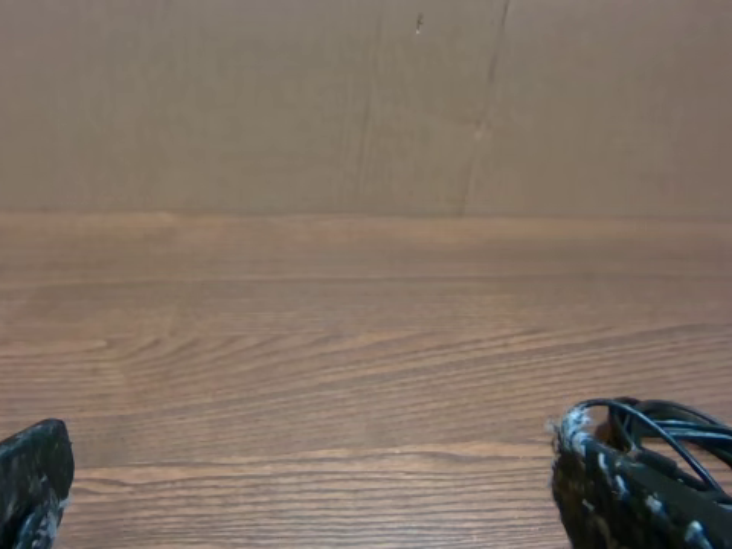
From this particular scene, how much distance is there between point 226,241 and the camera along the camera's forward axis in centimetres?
53.1

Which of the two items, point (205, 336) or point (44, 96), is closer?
point (205, 336)

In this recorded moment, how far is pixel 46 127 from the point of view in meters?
0.505

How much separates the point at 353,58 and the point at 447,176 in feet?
0.623

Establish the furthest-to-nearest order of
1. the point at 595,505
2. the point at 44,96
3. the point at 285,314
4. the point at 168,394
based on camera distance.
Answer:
1. the point at 44,96
2. the point at 285,314
3. the point at 168,394
4. the point at 595,505

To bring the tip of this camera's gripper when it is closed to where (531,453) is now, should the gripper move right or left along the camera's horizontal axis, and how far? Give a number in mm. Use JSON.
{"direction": "right", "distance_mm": 114}

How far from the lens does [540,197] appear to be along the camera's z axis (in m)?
0.694

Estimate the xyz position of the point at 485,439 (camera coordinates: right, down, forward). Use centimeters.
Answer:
(7.7, 10.8, 33.1)

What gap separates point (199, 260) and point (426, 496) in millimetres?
322

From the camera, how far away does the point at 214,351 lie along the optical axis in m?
0.371

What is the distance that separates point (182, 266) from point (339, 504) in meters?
0.294

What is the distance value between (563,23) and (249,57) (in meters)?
0.361

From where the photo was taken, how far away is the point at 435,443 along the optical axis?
1.056 feet

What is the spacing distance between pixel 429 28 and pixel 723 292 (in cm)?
42.4

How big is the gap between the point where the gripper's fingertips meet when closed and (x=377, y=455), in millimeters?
226

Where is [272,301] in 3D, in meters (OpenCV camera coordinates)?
(-0.085, 0.024, 0.439)

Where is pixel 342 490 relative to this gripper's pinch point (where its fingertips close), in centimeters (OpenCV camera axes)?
(-0.4, 8.9, 18.7)

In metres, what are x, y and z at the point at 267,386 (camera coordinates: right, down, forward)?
(-0.070, 0.079, 0.346)

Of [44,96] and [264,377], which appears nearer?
[264,377]

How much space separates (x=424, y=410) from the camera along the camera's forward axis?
1.133ft

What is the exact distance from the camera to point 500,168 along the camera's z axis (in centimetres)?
65.8

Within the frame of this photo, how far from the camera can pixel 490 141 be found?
637 millimetres

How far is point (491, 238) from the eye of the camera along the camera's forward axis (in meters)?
0.617

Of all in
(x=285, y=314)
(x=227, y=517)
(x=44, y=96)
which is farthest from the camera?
(x=44, y=96)

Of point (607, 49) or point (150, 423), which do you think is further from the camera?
point (607, 49)

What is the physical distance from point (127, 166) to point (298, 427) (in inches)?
15.49

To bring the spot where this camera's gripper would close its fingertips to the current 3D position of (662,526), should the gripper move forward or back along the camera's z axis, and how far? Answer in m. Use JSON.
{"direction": "back", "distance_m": 0.023}
